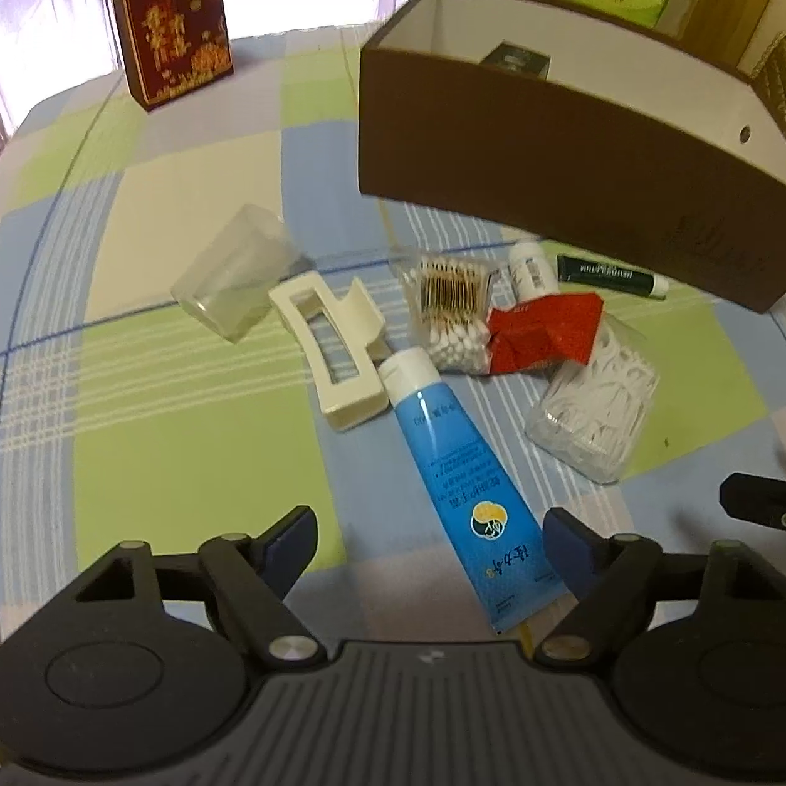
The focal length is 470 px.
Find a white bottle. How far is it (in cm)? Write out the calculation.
Location: (531, 267)
Edges: (510, 274), (552, 264)
Size in the image = √((552 - 510)² + (274 - 264)²) = 43 px
Physical size ≈ 2.6 cm
Depth = focal length × physical size / size in the image = 470 × 2.6 / 43 = 28.4 cm
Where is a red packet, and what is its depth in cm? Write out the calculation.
Location: (541, 331)
Edges: (490, 339), (598, 325)
Size in the image = √((598 - 490)² + (339 - 325)²) = 109 px
Physical size ≈ 5.9 cm
Depth = focal length × physical size / size in the image = 470 × 5.9 / 109 = 25.4 cm
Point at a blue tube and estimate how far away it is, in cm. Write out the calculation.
Location: (466, 489)
Edges: (439, 518), (513, 482)
Size in the image = √((513 - 439)² + (518 - 482)²) = 82 px
Physical size ≈ 3.8 cm
Depth = focal length × physical size / size in the image = 470 × 3.8 / 82 = 21.8 cm
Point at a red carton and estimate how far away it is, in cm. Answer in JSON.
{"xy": [174, 44], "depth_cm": 29.6}
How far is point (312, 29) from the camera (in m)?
0.45
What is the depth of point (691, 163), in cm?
21.9
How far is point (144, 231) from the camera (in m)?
0.28
